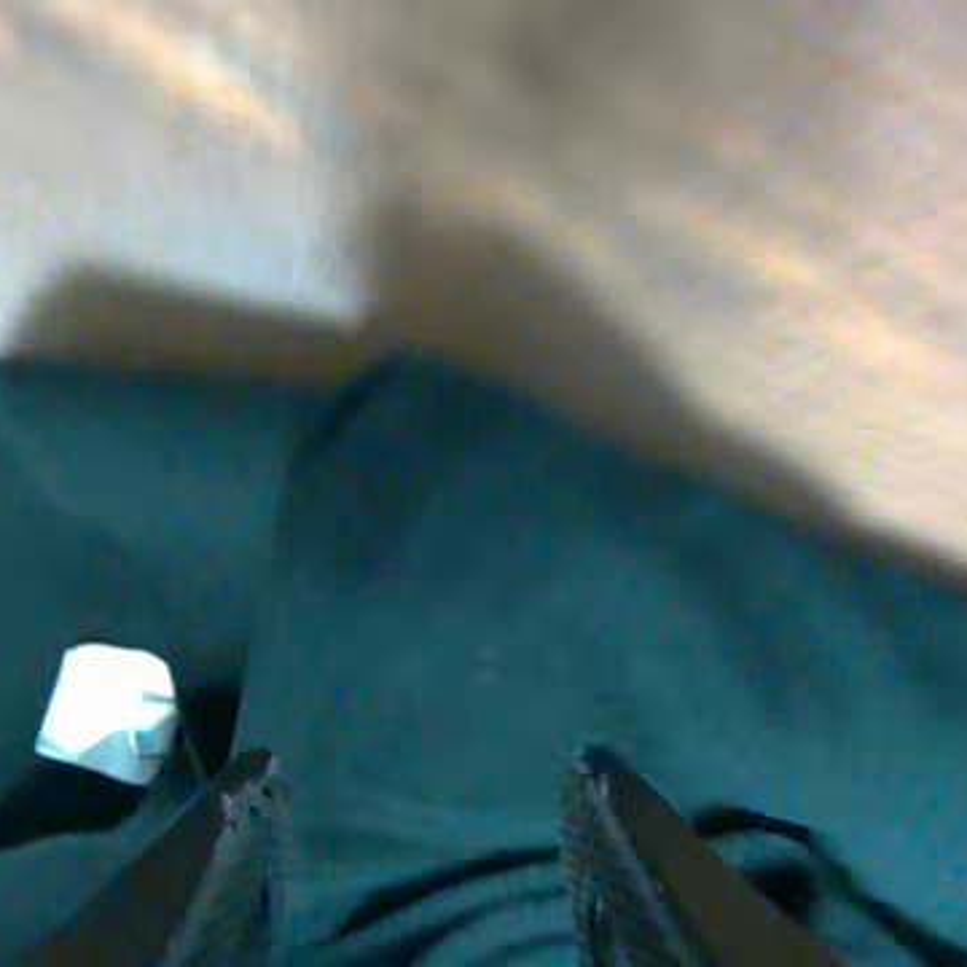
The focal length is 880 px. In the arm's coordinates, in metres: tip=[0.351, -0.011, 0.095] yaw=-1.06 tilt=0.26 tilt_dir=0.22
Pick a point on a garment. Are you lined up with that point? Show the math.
Garment: at (479, 600)
Going straight down, the gripper lands at: (397, 617)
Error right in the image: about 0.014 m
Error up in the image: about 0.001 m
Image right, in the arm's axes = (cos(yaw), sin(yaw)) = (cos(-1.06), sin(-1.06)) = (0.489, -0.872)
Image up, in the arm's axes = (-sin(yaw), cos(yaw)) = (0.872, 0.489)
Move = error right * image right + error up * image up = 0.014 * (0.489, -0.872) + 0.001 * (0.872, 0.489) = (0.008, -0.012) m
New position = tip + move = (0.351, -0.011) + (0.008, -0.012) = (0.359, -0.023) m
Distance to move = sqrt(0.008^2 + (-0.012)^2) = 0.014 m
Lined up (within 0.02 m)? 0.014 < 0.02, so yes
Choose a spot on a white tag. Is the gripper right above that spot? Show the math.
White tag: at (108, 729)
Going straight down, the gripper lands at: (397, 617)
Error right in the image: about -0.063 m
Error up in the image: about -0.043 m
Image right, in the arm's axes = (cos(yaw), sin(yaw)) = (cos(-1.06), sin(-1.06)) = (0.489, -0.872)
Image up, in the arm's axes = (-sin(yaw), cos(yaw)) = (0.872, 0.489)
Move = error right * image right + error up * image up = -0.063 * (0.489, -0.872) + (-0.043) * (0.872, 0.489) = (-0.068, 0.034) m
New position = tip + move = (0.351, -0.011) + (-0.068, 0.034) = (0.283, 0.023) m
Distance to move = sqrt((-0.068)^2 + 0.034^2) = 0.076 m
Lined up (within 0.02 m)? 0.076 >= 0.02, so no
